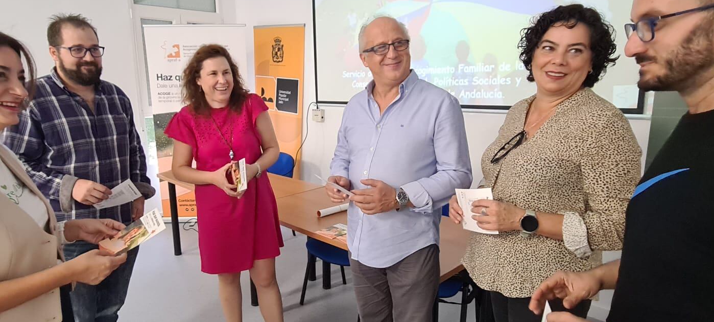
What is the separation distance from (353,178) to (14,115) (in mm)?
1135

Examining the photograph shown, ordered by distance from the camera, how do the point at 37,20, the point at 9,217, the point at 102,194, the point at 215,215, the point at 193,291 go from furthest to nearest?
the point at 37,20 > the point at 193,291 > the point at 215,215 > the point at 102,194 > the point at 9,217

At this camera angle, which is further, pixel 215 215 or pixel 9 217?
pixel 215 215

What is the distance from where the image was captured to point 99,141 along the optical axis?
1721mm

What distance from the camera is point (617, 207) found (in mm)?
1175

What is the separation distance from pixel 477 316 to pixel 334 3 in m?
3.28

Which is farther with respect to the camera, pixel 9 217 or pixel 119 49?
pixel 119 49

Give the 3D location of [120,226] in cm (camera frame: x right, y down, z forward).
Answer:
(-90, 25, 148)

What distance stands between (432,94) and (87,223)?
4.43ft

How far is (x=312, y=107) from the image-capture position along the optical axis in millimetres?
4789

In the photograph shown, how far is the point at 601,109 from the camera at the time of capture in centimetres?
122

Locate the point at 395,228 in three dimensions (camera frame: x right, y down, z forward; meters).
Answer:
(0.14, 0.25, 1.56)

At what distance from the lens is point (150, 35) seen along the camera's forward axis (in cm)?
421

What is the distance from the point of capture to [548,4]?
9.58 ft

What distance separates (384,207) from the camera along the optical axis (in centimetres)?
147

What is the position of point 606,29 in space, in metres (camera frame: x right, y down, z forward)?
(0.75, -0.40, 1.31)

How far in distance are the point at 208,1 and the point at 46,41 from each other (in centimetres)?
199

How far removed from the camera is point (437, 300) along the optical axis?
5.99ft

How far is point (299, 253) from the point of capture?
12.8 feet

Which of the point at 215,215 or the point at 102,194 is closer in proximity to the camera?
the point at 102,194

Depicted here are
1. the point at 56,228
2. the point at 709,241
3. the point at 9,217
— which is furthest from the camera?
the point at 56,228

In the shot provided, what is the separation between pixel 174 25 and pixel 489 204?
13.5ft

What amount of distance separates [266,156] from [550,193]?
4.26 ft
